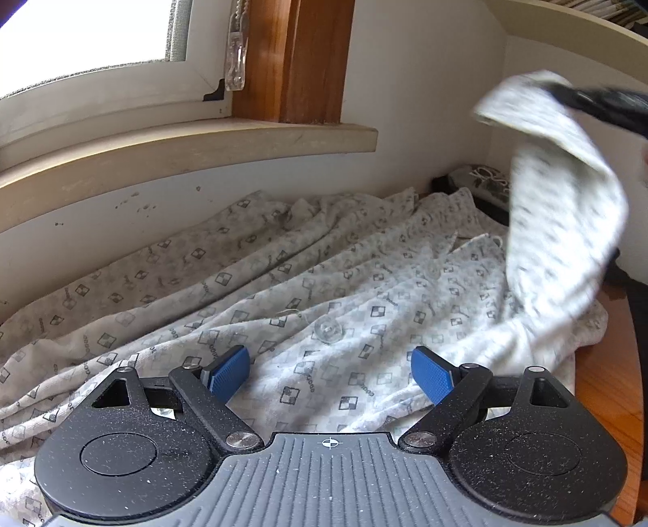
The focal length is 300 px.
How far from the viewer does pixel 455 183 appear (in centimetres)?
51.1

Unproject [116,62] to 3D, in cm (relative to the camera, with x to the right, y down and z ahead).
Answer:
(-23.4, -23.5, 20.3)

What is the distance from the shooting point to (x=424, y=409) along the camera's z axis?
145 millimetres

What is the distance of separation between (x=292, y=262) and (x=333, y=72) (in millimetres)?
199

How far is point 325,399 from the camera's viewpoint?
0.147m

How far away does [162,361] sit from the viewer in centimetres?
13.1

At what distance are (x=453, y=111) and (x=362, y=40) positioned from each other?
288 mm

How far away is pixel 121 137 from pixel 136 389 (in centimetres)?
22.3

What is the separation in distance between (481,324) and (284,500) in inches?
8.32

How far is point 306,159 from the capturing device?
30.5cm

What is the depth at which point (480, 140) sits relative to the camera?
0.611m

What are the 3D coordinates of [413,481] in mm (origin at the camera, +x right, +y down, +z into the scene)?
(15, 36, 44)

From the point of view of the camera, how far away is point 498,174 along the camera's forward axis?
21.79 inches

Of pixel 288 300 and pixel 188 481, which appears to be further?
pixel 288 300

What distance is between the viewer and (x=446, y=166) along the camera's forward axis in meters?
0.541

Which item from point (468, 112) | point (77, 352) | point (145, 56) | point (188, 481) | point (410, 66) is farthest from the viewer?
point (468, 112)

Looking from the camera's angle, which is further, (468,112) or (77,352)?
(468,112)

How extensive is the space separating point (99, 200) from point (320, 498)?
0.789 ft

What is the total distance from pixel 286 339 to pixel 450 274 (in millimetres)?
167

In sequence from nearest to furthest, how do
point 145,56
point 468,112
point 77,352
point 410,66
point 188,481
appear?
point 188,481, point 77,352, point 145,56, point 410,66, point 468,112

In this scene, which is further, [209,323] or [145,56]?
[145,56]

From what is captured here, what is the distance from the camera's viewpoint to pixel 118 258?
205mm

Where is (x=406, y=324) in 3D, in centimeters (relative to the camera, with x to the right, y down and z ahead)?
(5.1, 3.2, 19.8)
